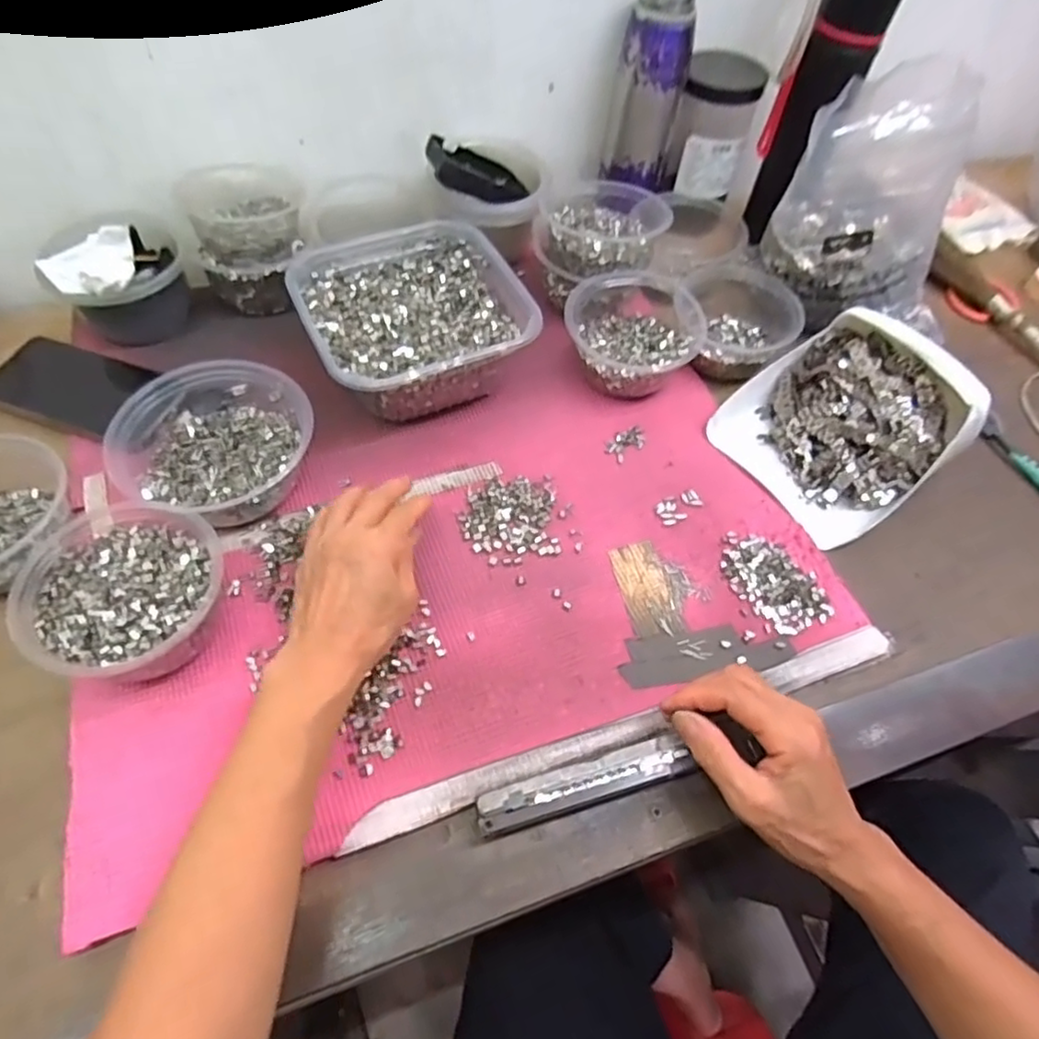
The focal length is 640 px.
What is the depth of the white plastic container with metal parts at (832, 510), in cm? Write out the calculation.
Edge pixels: (770, 494), (939, 345)
Real size ≈ 18.4 cm
Apparent size = √((939 − 770)² + (494 − 345)²) = 225 px
Depth = focal length × real size ÷ apparent size = 640 × 18.4 ÷ 225 = 52.3 cm
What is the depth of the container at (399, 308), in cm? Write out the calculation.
Edge pixels: (317, 353), (526, 288)
Real size ≈ 18.9 cm
Apparent size = √((526 − 317)² + (353 − 288)²) = 219 px
Depth = focal length × real size ÷ apparent size = 640 × 18.9 ÷ 219 = 55.2 cm
